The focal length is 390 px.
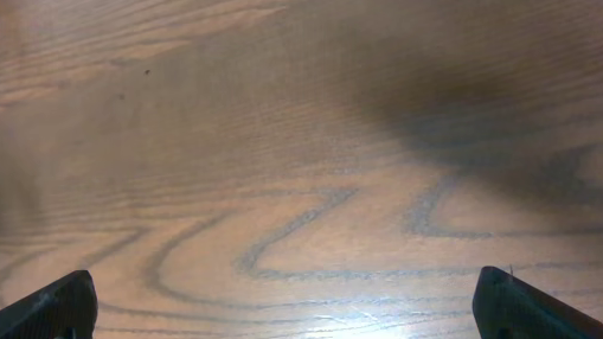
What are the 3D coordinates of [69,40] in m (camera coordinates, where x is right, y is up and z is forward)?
(-0.272, 0.151, 0.430)

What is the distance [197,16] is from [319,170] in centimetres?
20.7

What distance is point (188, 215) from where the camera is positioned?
1.114 ft

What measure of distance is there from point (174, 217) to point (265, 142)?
0.355 feet

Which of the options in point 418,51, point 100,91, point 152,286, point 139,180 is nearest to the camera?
point 418,51

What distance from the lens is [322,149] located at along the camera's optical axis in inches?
12.33

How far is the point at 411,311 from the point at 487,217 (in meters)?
0.08

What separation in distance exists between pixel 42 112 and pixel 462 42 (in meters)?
0.44

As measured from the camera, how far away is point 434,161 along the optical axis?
28.6cm

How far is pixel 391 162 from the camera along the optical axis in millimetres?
295

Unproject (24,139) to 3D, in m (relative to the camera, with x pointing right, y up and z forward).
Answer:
(-0.320, 0.035, 0.423)

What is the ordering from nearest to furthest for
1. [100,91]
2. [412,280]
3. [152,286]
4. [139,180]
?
[412,280], [152,286], [139,180], [100,91]

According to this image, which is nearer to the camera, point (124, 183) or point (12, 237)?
point (124, 183)

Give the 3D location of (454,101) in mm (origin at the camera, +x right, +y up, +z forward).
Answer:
(113, 51, 289)

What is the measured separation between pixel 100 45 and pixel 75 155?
0.13 meters

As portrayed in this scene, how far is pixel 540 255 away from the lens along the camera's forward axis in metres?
0.26

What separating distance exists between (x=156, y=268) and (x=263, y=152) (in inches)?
5.59

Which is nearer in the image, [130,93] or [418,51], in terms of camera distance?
[418,51]

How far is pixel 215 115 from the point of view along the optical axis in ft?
1.15

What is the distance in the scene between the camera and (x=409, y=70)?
0.30 m

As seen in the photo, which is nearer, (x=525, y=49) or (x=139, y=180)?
(x=525, y=49)

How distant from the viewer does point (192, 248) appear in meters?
0.33

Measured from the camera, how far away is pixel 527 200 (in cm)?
26.3
